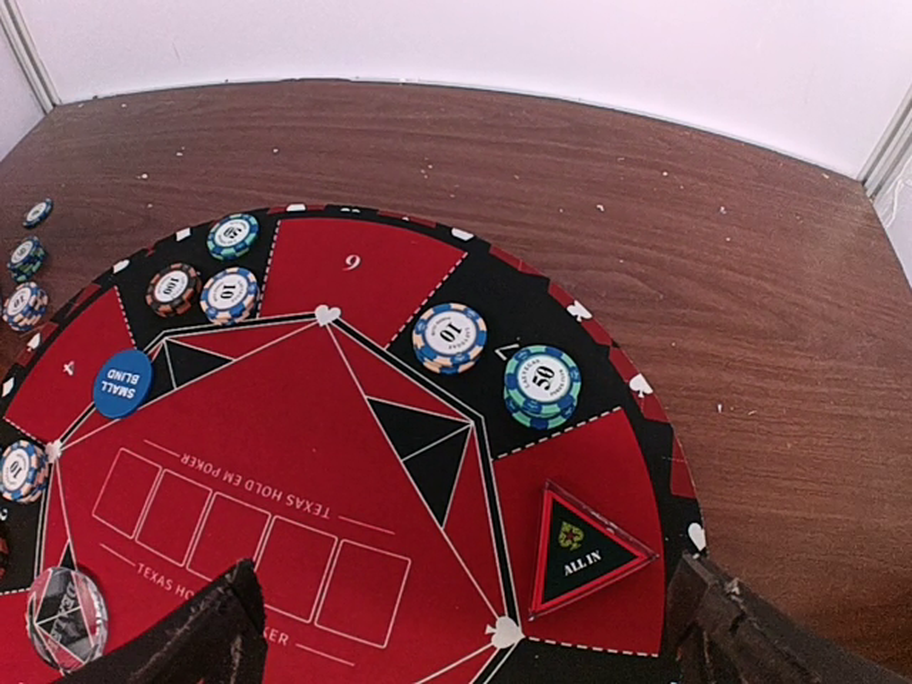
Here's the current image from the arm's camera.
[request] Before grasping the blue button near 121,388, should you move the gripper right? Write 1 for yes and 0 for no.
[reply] 0
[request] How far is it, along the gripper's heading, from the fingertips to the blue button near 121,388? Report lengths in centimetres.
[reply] Approximately 15.3 cm.
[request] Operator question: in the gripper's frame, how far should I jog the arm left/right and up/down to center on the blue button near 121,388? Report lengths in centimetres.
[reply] Left by 21.6 cm, down by 4.2 cm.
